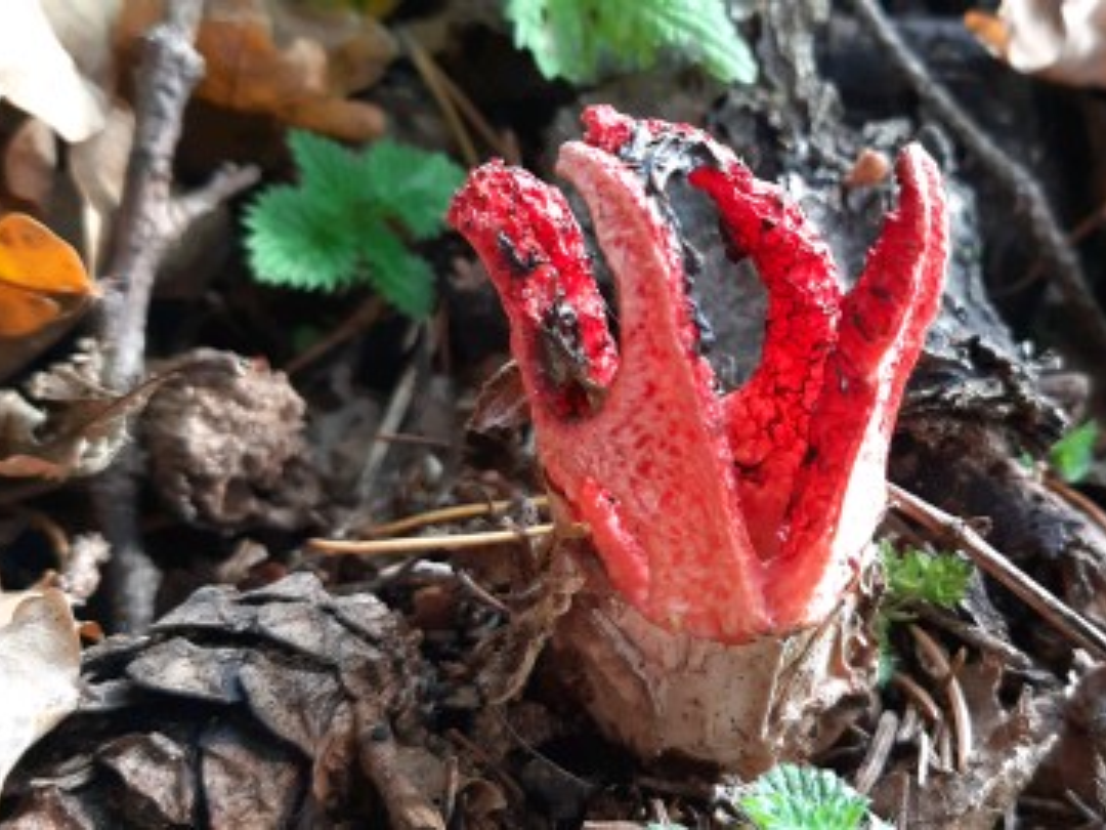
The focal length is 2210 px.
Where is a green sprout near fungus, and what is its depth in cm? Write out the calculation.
Location: (354, 219)
Opposite edges: (250, 238), (447, 204)
Size in the image = √((447 − 250)² + (238 − 204)²) = 200 px
Real size ≈ 2.8 cm
Distance = focal length × real size / size in the image = 2210 × 2.8 / 200 = 30.9 cm
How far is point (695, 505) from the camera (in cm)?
22.7
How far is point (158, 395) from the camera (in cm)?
28.6
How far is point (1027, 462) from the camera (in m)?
0.291
